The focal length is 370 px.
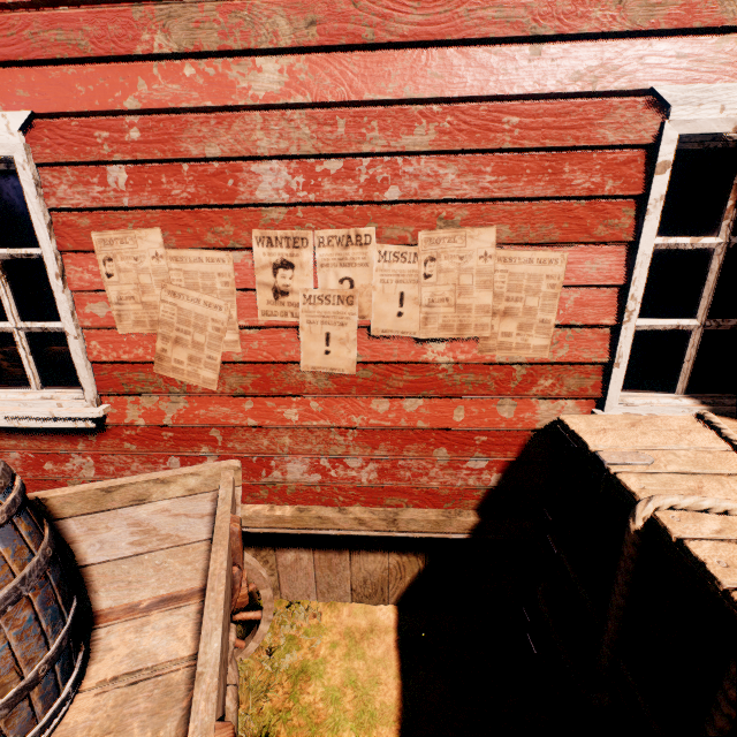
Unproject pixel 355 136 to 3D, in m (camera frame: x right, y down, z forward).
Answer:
(-0.06, -1.12, 1.78)

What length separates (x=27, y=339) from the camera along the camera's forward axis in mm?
2309

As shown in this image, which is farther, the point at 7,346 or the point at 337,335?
the point at 7,346

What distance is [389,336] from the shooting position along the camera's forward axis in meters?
2.10

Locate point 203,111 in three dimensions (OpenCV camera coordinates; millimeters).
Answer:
(-801, -1247, 1785)

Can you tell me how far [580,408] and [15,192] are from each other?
6.01 metres

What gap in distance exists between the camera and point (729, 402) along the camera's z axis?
211 centimetres

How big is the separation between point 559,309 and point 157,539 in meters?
2.43

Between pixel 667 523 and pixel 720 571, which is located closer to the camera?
pixel 720 571

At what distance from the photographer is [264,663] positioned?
8.16 ft

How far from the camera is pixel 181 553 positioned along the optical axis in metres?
1.93

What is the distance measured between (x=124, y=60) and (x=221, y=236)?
0.86 meters

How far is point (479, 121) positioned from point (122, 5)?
67.2 inches

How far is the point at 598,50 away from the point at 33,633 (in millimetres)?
3185

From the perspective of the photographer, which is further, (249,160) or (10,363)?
(10,363)

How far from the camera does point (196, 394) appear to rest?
2271mm

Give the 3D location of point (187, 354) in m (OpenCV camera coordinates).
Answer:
(-1.07, -0.09, 2.18)

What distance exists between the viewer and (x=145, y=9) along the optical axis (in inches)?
65.7

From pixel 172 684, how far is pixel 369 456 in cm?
139

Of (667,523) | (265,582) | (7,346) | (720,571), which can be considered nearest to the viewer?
(720,571)

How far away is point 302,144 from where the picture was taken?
180 centimetres

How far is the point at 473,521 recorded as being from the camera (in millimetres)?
2354

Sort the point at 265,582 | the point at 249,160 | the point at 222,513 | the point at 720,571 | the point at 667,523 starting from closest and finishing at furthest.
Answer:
the point at 720,571 < the point at 667,523 < the point at 222,513 < the point at 249,160 < the point at 265,582
